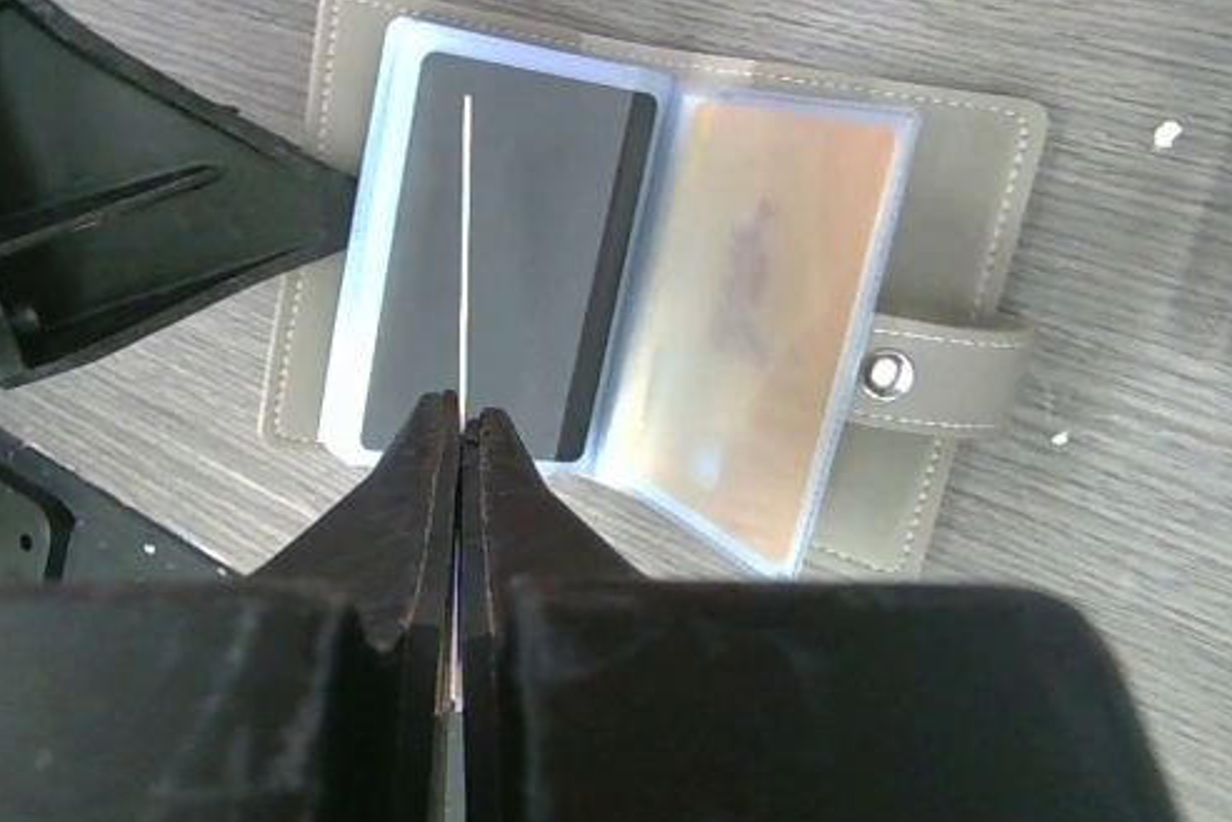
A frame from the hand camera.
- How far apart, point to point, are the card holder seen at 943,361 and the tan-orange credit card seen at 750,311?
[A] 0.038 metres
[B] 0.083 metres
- A
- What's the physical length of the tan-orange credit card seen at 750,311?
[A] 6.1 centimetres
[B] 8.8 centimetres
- B
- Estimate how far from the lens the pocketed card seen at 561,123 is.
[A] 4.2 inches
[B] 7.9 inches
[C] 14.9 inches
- B
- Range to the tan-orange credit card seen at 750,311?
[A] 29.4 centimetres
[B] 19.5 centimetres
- B
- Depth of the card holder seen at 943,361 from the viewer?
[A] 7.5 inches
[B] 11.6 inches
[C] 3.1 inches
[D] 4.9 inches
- A
